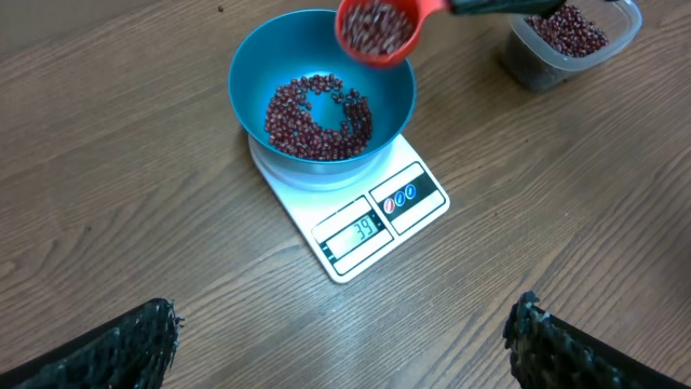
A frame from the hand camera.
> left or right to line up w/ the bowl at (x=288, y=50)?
left
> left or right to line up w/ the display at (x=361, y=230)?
right
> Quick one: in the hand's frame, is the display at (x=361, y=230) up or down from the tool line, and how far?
down 11.5 centimeters
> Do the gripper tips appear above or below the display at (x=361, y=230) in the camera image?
below
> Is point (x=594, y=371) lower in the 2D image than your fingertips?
yep
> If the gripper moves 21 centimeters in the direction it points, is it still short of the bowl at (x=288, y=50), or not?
yep
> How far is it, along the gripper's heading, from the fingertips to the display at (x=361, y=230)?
approx. 23.0 centimeters
